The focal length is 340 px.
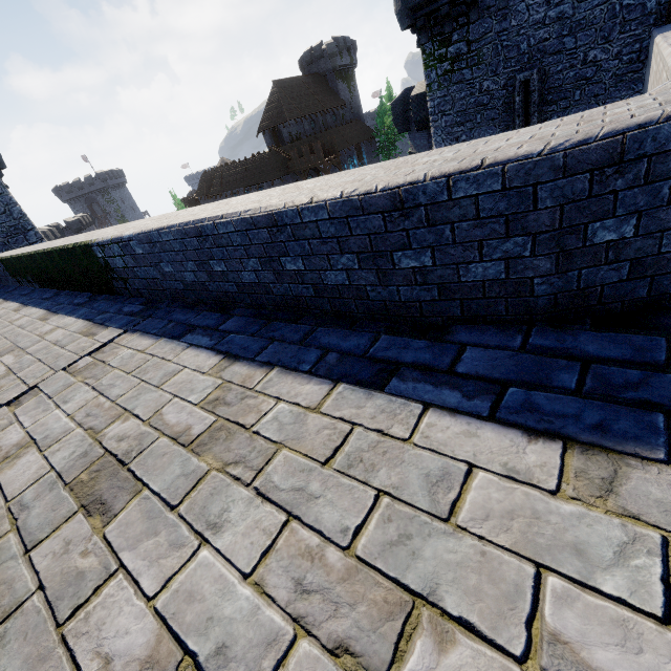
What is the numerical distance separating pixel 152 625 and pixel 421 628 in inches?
41.5

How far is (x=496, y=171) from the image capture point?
1.75 metres

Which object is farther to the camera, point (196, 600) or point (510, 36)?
point (510, 36)

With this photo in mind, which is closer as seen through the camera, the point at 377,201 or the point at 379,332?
the point at 377,201

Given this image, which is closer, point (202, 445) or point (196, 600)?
point (196, 600)

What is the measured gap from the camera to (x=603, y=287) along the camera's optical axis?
1.96 meters

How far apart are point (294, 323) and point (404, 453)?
1788 millimetres

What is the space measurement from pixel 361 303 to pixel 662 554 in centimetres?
208

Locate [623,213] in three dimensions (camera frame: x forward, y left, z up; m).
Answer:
(1.73, -1.48, 0.63)

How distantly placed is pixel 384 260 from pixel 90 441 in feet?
8.31

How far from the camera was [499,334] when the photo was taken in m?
2.16

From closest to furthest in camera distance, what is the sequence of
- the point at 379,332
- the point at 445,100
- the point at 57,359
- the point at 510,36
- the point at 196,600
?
the point at 196,600, the point at 379,332, the point at 57,359, the point at 510,36, the point at 445,100

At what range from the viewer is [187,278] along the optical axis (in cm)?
418

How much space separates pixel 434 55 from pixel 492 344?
17212 millimetres

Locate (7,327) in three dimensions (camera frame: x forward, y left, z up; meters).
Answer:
(6.59, 6.44, 0.15)

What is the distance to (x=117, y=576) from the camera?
154 cm

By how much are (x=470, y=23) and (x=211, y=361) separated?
55.3 feet

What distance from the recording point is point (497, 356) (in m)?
2.00

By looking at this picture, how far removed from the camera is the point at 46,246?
7.54 m

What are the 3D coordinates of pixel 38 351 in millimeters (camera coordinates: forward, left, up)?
(4699, 4163, -228)

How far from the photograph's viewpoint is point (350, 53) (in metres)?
56.9

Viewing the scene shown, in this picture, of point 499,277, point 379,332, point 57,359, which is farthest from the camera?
point 57,359

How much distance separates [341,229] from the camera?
2396 mm
